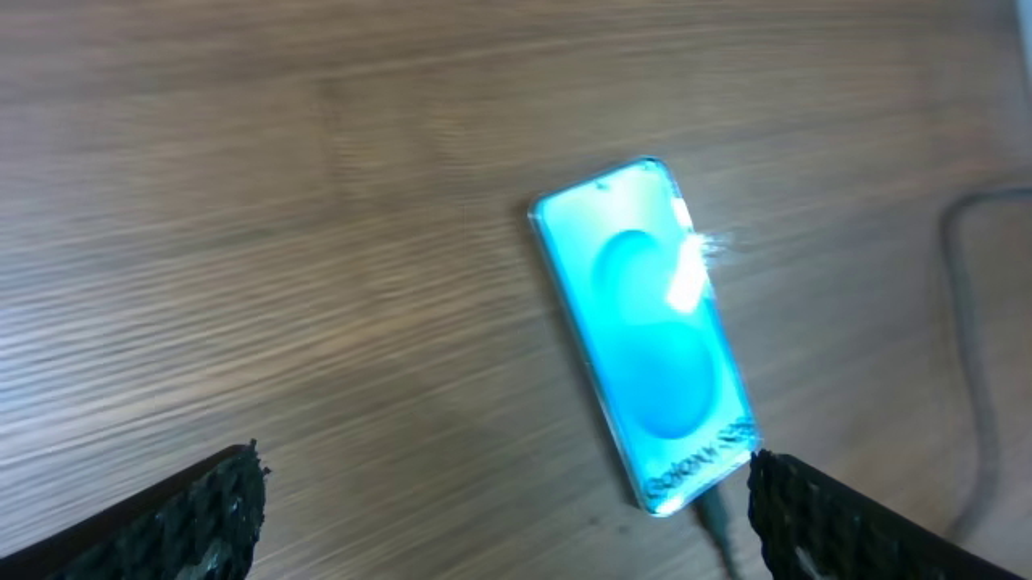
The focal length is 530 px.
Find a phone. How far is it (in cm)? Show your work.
Pixel: (621, 242)
Edge pixels: (597, 177), (712, 483)
Size in pixels = √((712 − 597)² + (483 − 177)²) = 327 px
True size ≈ 14.5 cm
Depth = focal length × true size ÷ size in pixels = 530 × 14.5 ÷ 327 = 23.5 cm
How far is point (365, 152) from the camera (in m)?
0.189
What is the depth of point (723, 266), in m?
0.255
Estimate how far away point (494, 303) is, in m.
0.205
